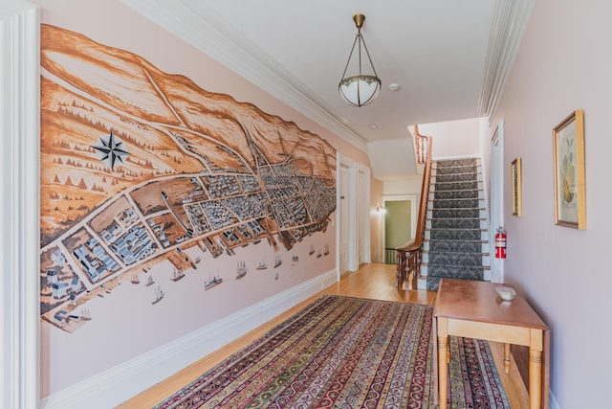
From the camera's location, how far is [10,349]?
149 cm

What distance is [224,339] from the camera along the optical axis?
9.46ft

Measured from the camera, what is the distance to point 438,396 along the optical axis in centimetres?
199

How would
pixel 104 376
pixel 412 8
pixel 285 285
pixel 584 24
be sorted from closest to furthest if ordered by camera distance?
pixel 584 24 < pixel 104 376 < pixel 412 8 < pixel 285 285

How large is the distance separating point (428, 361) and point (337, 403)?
988mm

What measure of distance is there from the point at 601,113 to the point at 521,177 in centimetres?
150

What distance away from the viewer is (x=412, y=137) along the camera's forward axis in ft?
21.5

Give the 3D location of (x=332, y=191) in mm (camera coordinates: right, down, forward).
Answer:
(447, -228, 5242)

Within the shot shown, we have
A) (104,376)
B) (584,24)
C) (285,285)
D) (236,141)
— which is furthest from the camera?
(285,285)

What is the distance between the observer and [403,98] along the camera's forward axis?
430 cm

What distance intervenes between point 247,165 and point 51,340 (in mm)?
2056

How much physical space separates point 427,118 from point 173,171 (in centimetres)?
431

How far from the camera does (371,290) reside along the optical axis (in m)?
4.85

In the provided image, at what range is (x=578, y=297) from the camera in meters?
1.44

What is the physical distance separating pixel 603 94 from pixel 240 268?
2.81 m

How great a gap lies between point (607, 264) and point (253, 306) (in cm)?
283

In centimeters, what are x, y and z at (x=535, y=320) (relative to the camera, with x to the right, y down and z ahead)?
(126, 64, 169)

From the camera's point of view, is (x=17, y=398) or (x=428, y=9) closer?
(x=17, y=398)

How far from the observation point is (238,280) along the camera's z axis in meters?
3.05

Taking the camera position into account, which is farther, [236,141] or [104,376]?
[236,141]

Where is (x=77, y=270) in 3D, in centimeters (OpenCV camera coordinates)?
(-133, 38, 180)

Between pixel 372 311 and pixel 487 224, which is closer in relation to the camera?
pixel 372 311

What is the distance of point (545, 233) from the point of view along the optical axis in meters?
1.93
